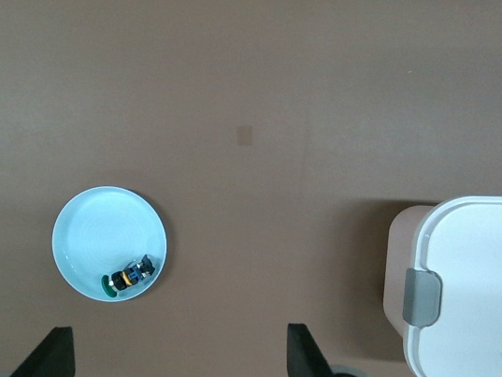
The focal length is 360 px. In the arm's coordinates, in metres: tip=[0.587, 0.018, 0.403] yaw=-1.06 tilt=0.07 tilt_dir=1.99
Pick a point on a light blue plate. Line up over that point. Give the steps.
Light blue plate: pixel (106, 228)
Going straight down, the gripper lands at: (218, 213)
Error right in the image: about -0.182 m
Error up in the image: about -0.023 m
Image right, in the arm's axes = (cos(yaw), sin(yaw)) = (cos(-1.06), sin(-1.06)) = (0.489, -0.872)
Image up, in the arm's axes = (-sin(yaw), cos(yaw)) = (0.872, 0.489)
Move = error right * image right + error up * image up = -0.182 * (0.489, -0.872) + (-0.023) * (0.872, 0.489) = (-0.109, 0.147) m
Target = tip + move = (0.587, 0.018) + (-0.109, 0.147) = (0.478, 0.165) m
Distance to move = sqrt((-0.109)^2 + 0.147^2) = 0.183 m
Lined up before moving (within 0.02 m)? 0.183 >= 0.02, so no
